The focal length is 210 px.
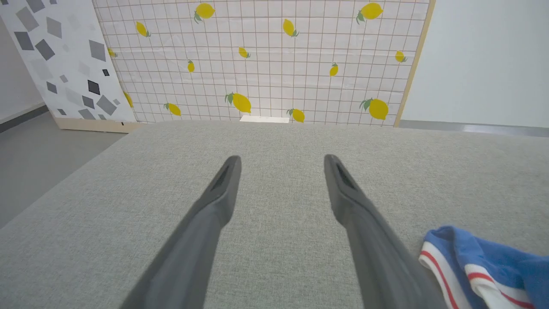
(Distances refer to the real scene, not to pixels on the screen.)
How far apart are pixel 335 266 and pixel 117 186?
0.294 m

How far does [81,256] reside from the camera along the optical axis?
201 mm

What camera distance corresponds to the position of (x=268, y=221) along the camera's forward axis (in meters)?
0.227

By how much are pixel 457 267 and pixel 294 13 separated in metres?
0.843

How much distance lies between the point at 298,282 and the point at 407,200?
160 mm

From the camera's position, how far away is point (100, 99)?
108.9 centimetres

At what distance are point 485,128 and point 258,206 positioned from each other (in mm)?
1415

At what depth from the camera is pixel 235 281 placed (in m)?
0.181

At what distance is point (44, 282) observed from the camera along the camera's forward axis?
0.181 meters

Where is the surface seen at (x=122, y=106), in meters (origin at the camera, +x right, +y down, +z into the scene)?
(-0.794, -0.218, 1.097)

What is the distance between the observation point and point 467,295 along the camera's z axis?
160 millimetres

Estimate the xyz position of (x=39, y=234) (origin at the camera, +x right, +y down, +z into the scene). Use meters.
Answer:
(-0.265, 0.099, 0.224)

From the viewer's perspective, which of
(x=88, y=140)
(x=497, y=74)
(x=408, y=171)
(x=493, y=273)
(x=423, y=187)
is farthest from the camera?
(x=88, y=140)

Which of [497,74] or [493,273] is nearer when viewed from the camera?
[493,273]

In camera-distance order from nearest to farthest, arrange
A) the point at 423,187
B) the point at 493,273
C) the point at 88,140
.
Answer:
the point at 493,273, the point at 423,187, the point at 88,140

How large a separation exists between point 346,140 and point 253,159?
168 millimetres

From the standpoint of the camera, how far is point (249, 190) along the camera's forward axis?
0.268 metres

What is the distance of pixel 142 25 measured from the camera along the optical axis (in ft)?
2.795

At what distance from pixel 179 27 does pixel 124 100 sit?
517 millimetres

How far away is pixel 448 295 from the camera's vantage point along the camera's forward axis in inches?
6.37

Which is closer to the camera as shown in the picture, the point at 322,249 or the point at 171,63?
the point at 322,249

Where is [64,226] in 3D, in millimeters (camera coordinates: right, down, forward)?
(-241, 91, 233)

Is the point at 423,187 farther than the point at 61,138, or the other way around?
the point at 61,138
